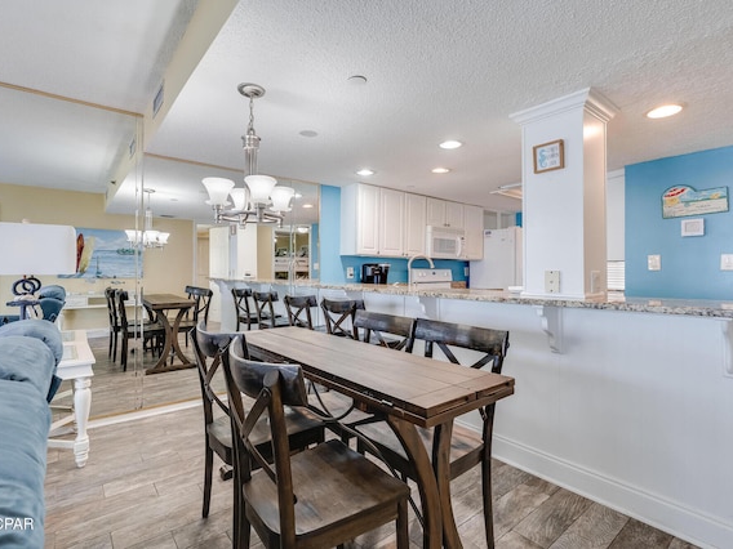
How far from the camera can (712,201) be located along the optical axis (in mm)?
3092

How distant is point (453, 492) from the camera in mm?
1994

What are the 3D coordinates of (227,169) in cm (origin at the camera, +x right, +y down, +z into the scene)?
(-139, -105, 366)

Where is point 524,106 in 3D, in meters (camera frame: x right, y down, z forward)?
(0.96, -1.02, 2.29)

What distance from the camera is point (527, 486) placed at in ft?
6.79

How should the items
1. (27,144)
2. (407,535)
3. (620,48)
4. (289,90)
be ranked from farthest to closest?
(27,144)
(289,90)
(620,48)
(407,535)

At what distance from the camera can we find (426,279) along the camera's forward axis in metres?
5.41

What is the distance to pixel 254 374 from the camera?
1.00 m

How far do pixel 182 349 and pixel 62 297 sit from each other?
7.04ft

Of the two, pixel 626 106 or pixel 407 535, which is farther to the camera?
pixel 626 106

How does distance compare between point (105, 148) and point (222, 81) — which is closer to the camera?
point (222, 81)

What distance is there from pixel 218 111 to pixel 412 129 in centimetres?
131

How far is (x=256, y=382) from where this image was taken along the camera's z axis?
39.4 inches

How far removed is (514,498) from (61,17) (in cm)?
335

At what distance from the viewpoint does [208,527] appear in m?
1.67

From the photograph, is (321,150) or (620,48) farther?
(321,150)

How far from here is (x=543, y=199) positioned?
229 cm

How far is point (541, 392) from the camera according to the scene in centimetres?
221

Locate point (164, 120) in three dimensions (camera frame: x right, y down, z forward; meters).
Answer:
(-1.33, -1.01, 2.40)

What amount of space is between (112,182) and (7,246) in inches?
67.7

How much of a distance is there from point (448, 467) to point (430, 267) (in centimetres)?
429

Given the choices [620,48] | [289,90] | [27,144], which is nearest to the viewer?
[620,48]

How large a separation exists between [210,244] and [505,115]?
323 centimetres
